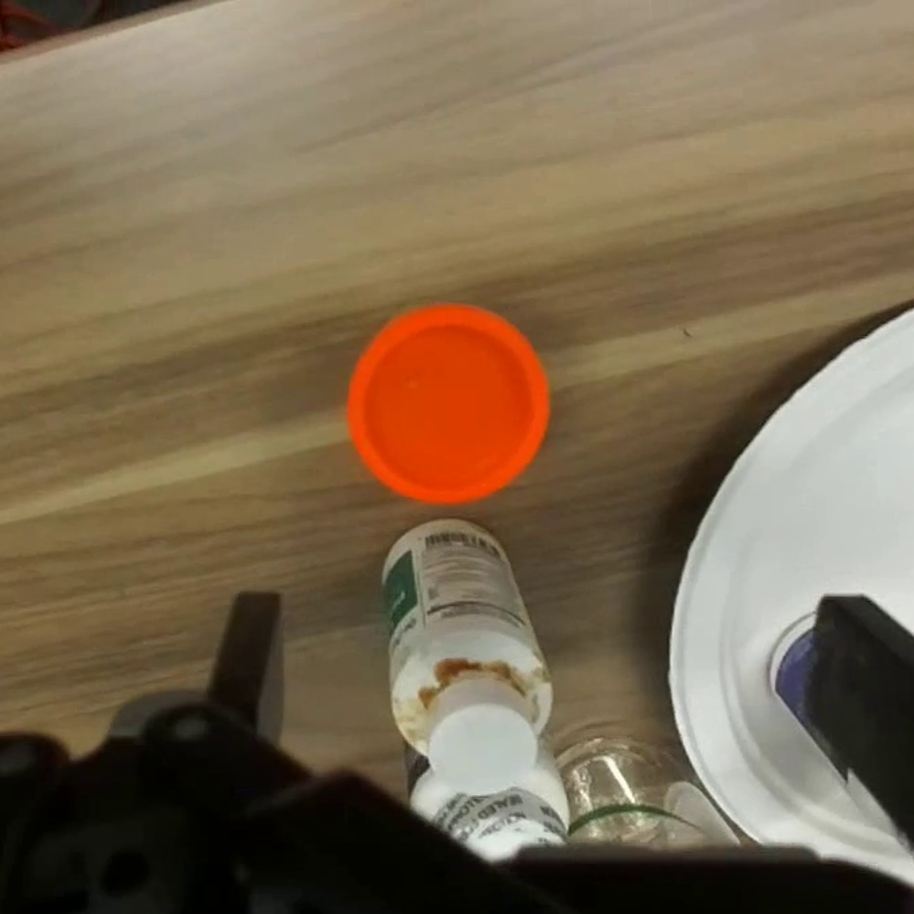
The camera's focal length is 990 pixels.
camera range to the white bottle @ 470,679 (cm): 24
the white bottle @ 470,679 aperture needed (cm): 4
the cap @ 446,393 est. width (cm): 5
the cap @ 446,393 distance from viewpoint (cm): 25
